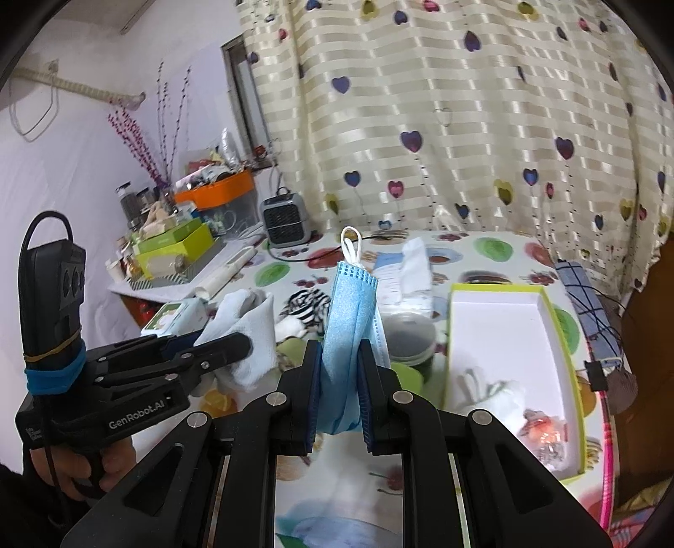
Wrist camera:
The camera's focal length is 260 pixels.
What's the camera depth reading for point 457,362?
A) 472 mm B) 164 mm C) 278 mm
C) 278 mm
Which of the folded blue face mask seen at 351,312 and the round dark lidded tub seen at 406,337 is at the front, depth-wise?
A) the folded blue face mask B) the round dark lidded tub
A) the folded blue face mask
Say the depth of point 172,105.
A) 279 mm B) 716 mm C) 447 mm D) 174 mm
B) 716 mm
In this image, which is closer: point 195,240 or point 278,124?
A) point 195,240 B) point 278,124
B) point 278,124
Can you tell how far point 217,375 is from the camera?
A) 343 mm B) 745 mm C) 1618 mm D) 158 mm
D) 158 mm
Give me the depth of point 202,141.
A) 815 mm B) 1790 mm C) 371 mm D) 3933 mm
A) 815 mm
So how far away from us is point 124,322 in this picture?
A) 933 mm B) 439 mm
A) 933 mm
